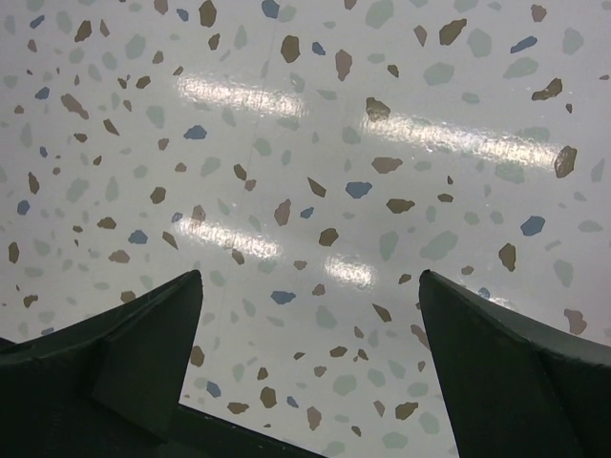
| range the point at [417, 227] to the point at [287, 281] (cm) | 10.6 |
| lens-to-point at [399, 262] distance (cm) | 27.4 |
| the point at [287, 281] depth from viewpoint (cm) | 29.4 |
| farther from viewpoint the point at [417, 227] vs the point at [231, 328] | point at [231, 328] |
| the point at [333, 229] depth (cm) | 28.1 |
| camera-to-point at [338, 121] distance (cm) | 27.0 |
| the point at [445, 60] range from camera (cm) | 25.0 |
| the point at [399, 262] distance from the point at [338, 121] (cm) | 11.1 |
